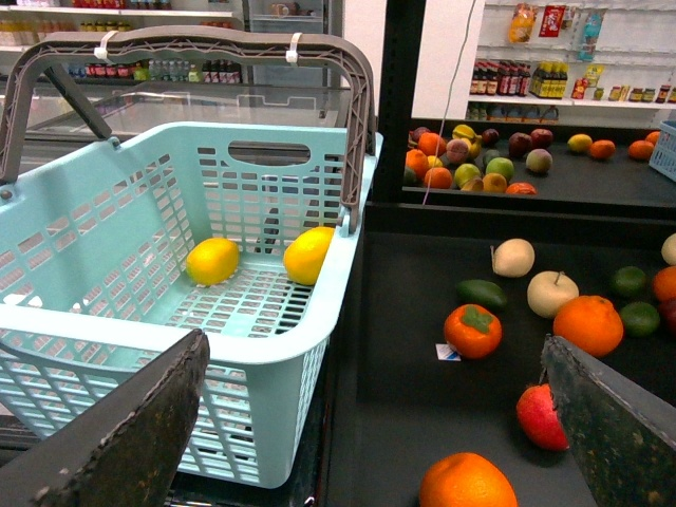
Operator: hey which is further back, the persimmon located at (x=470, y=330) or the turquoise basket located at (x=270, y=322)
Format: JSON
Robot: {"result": "persimmon"}
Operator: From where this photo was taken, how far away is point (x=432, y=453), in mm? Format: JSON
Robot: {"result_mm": 526}
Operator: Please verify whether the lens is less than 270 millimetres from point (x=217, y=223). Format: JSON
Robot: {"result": false}
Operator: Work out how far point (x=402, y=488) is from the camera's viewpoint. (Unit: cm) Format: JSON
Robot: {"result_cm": 48.8}
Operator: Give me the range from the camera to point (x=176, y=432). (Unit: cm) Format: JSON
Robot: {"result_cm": 8.6}
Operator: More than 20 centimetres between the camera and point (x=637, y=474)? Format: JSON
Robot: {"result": false}
